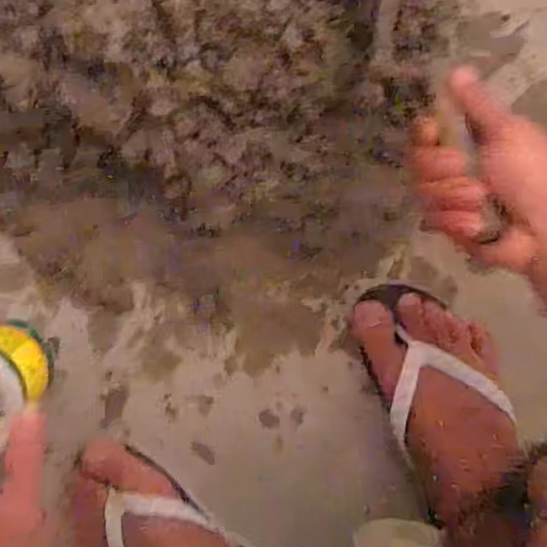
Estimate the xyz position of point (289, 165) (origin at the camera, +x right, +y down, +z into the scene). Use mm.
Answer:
(13, -94, 520)

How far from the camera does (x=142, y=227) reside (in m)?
0.546

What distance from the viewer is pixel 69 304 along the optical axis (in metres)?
0.573

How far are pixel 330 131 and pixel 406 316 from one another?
0.177 meters

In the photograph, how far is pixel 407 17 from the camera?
514mm

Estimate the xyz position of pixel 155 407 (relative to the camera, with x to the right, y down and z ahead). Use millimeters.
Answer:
(-114, 124, 600)

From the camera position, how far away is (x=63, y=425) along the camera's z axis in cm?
59.0

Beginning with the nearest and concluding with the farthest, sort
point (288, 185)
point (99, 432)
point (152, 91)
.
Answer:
1. point (152, 91)
2. point (288, 185)
3. point (99, 432)

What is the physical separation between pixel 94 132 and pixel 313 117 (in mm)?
190

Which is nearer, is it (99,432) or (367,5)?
(367,5)

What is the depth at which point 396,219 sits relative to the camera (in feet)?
1.879

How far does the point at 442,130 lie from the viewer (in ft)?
1.360

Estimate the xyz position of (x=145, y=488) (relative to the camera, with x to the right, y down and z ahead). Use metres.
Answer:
(-0.120, 0.191, 0.589)

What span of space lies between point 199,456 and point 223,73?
1.181 feet

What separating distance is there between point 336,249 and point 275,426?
0.178m

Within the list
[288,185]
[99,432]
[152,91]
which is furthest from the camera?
[99,432]

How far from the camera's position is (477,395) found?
0.554 metres

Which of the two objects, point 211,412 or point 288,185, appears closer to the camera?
point 288,185

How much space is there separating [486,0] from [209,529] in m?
0.542

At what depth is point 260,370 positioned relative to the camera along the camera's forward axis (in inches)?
23.69

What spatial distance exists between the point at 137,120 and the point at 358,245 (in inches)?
9.13

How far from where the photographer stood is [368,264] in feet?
1.908

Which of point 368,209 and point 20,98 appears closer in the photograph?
point 20,98
